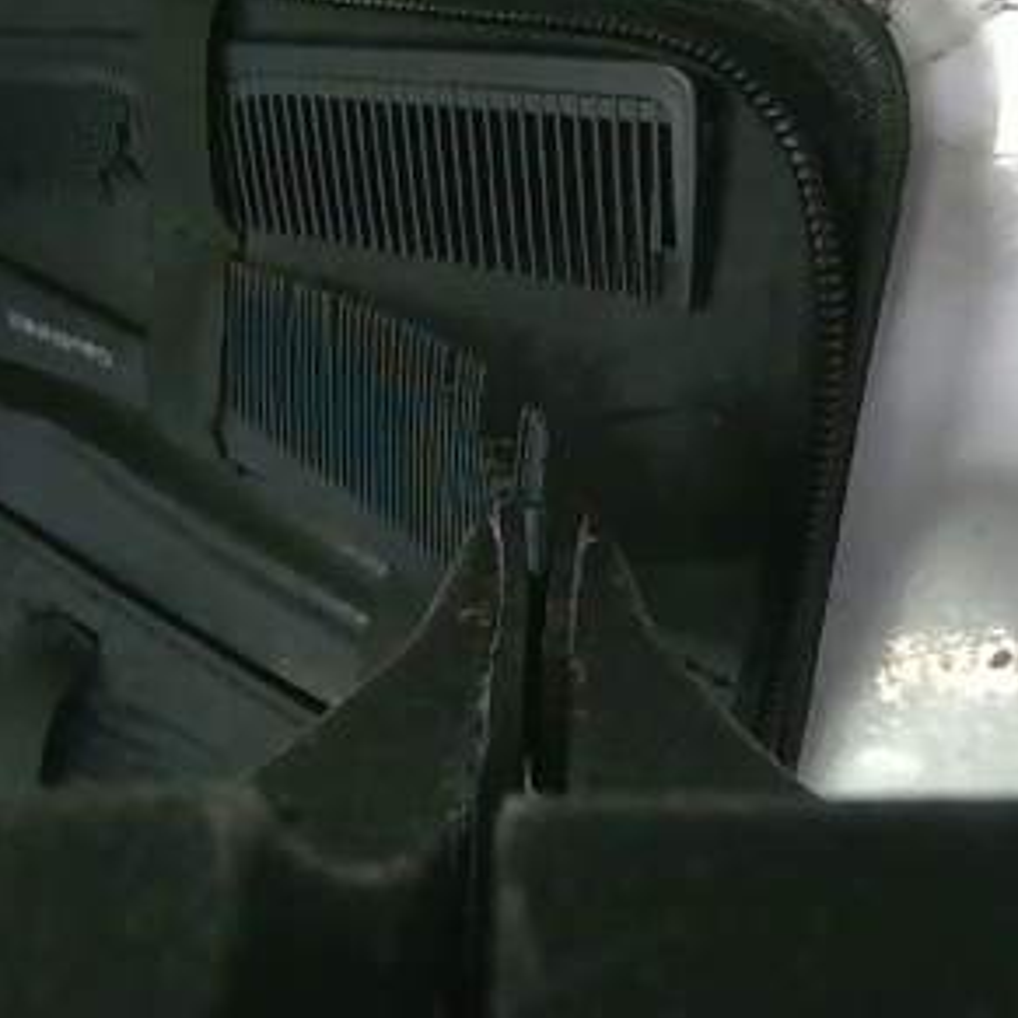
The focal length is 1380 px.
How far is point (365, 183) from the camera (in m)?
0.19
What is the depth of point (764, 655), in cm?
17.0
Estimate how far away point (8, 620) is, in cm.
25.5
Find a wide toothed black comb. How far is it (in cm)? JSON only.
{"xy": [463, 187], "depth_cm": 17.6}
